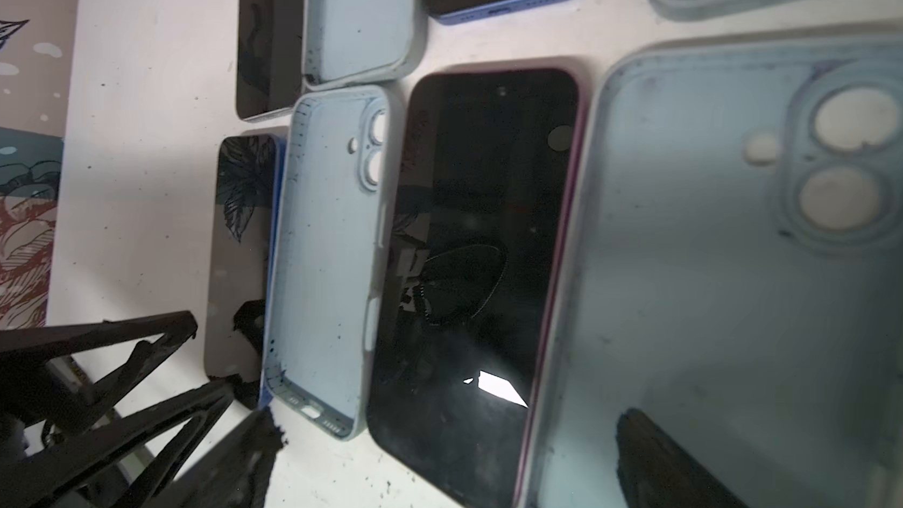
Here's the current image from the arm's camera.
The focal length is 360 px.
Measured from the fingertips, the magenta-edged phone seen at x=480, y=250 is 0.056 meters away.
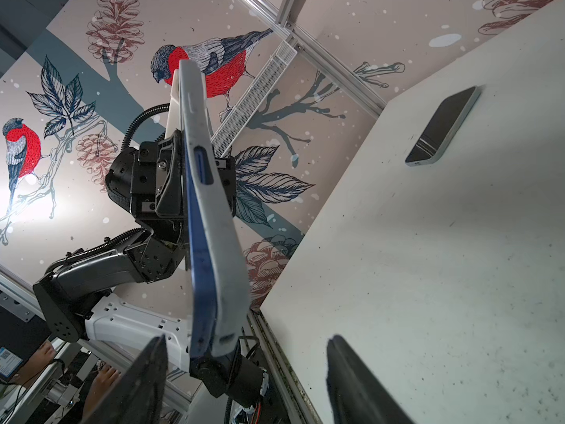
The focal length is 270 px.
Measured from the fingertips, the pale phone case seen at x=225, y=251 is 0.036 meters away.
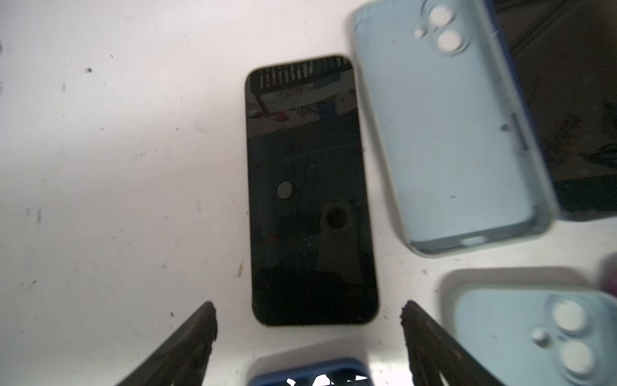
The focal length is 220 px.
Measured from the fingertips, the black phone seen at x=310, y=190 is 0.059 meters away.
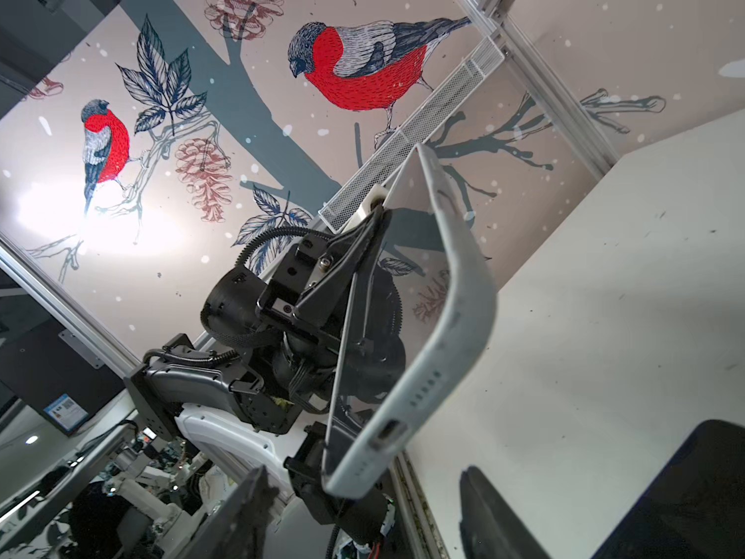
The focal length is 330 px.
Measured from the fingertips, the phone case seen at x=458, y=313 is 0.059 meters away.
